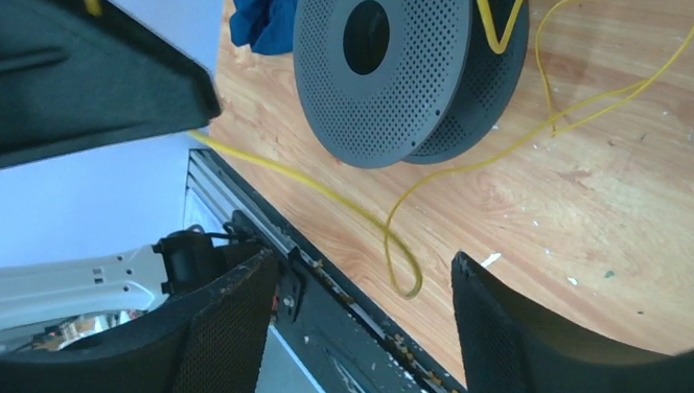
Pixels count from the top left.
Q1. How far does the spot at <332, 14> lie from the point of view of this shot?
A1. 36.9 cm

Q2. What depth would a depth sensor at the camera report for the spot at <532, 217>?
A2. 31.5 cm

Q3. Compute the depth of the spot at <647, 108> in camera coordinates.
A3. 25.2 cm

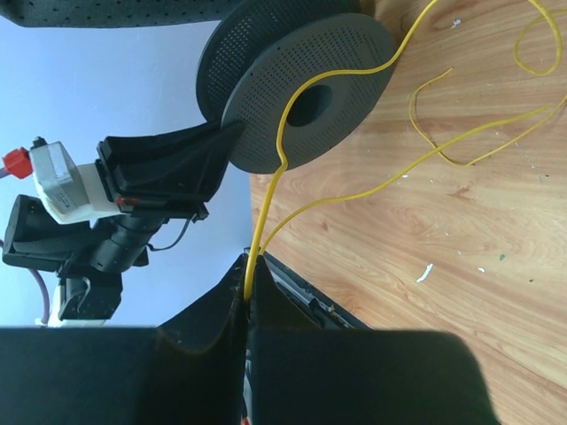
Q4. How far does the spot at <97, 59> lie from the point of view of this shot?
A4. 77.6 cm

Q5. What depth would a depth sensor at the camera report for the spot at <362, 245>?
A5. 51.4 cm

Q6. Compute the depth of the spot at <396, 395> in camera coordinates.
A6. 3.0 cm

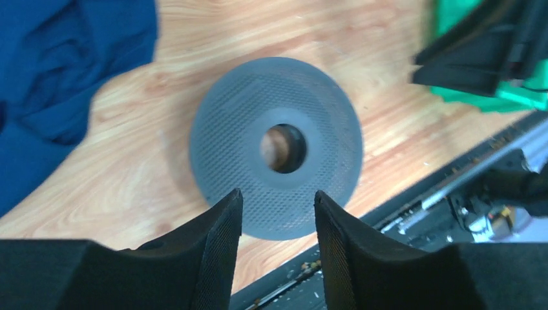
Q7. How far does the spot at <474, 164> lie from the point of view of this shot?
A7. 49.0 cm

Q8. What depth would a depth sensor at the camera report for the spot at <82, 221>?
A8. 29.9 cm

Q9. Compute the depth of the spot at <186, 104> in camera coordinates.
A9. 33.5 cm

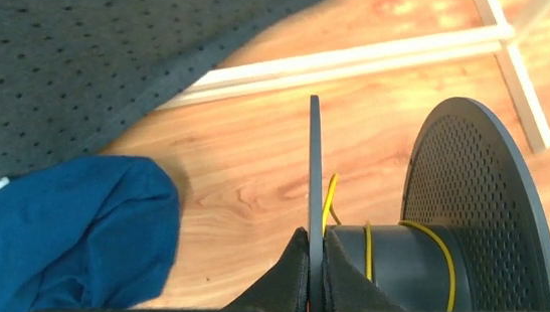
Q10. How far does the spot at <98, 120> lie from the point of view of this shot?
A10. 40.1 cm

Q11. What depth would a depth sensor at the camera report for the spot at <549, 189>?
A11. 44.7 cm

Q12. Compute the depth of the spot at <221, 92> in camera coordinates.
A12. 46.6 cm

